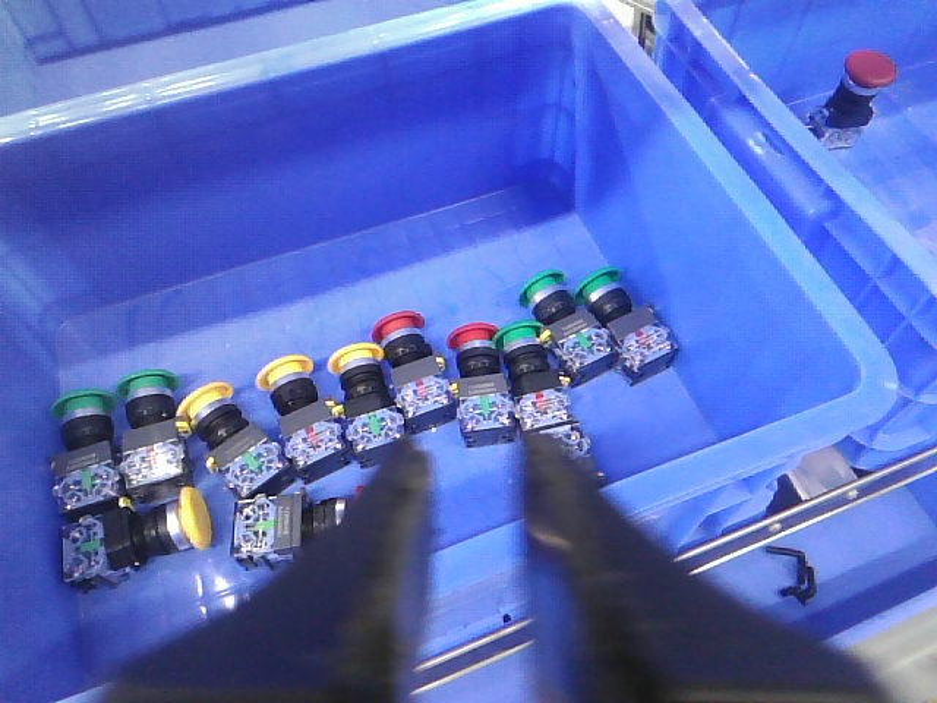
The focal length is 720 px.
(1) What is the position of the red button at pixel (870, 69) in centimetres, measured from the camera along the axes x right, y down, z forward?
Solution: (30.5, -19.0, 55.1)
